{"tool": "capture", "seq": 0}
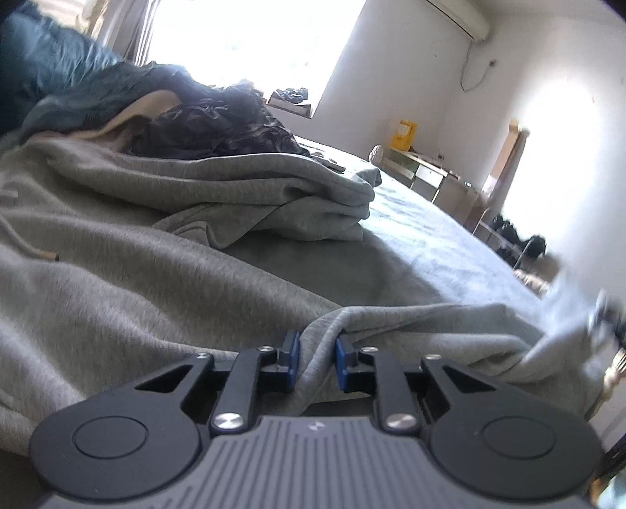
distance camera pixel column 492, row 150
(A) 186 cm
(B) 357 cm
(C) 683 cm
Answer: (A)
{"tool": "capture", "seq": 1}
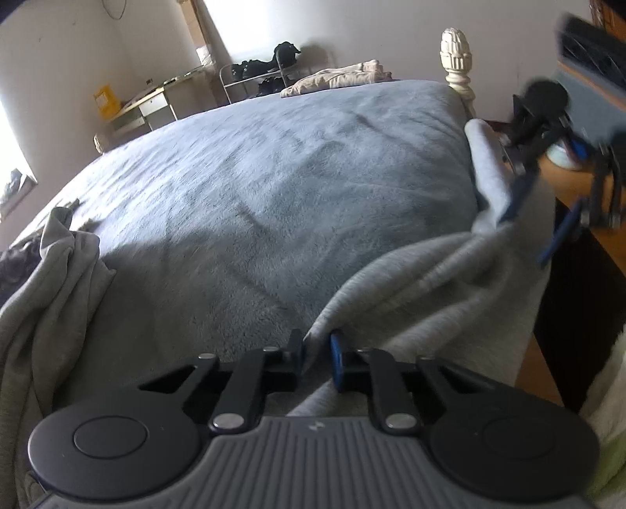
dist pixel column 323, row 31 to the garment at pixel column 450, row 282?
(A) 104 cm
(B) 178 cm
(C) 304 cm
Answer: (B)
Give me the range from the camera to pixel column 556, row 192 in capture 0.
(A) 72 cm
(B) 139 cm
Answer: (B)
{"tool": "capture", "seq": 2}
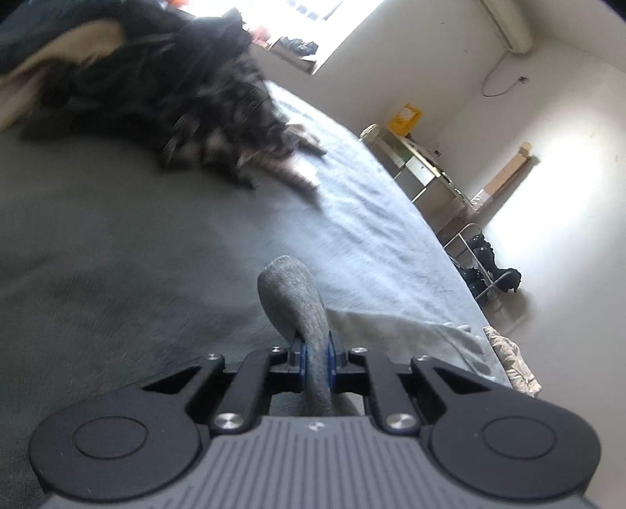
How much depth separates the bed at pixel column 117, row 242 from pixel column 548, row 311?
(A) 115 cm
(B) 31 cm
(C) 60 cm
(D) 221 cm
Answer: (A)
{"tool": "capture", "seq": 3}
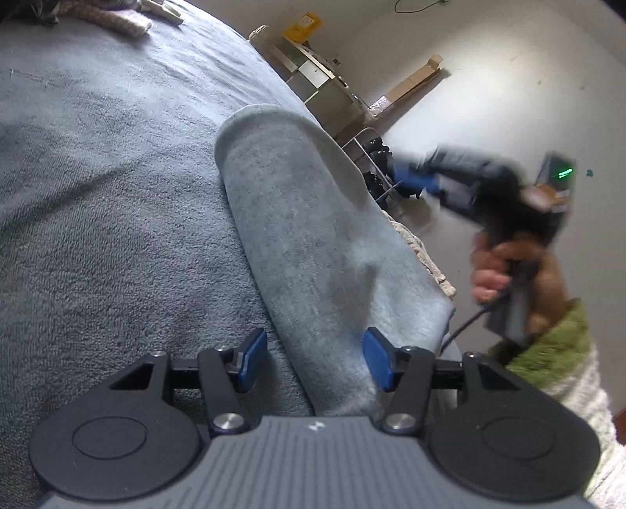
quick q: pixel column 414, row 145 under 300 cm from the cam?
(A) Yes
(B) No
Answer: (A)
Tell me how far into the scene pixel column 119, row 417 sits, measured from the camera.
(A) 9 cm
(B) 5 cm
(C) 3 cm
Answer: (B)
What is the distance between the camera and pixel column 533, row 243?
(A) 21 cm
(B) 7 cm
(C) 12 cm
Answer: (A)
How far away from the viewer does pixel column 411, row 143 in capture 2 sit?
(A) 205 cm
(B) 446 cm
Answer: (A)
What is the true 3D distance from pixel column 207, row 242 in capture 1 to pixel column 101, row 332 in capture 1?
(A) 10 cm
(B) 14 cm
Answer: (B)
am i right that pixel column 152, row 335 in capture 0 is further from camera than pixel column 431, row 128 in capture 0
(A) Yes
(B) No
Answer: (B)
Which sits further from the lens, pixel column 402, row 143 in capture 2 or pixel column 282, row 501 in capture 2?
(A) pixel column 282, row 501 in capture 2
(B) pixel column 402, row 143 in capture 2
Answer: (B)
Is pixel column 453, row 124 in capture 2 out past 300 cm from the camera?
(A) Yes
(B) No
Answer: (B)
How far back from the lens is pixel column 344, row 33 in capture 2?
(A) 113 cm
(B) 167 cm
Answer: (B)
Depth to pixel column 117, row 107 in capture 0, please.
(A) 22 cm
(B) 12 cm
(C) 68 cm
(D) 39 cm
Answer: (D)
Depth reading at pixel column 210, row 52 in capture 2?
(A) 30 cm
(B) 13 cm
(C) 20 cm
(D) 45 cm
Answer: (A)
